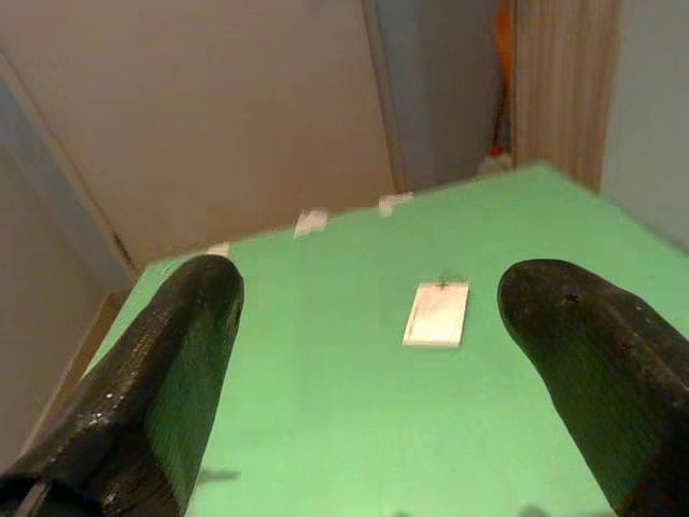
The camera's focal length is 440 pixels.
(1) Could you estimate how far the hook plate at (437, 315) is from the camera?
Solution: I'd say 37.8 cm.
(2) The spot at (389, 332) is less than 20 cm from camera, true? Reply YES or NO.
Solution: NO.
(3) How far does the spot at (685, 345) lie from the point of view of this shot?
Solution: I'd say 6.5 cm.
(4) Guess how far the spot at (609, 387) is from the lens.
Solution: 7.0 cm, roughly.
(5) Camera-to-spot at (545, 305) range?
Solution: Estimated at 8.5 cm.
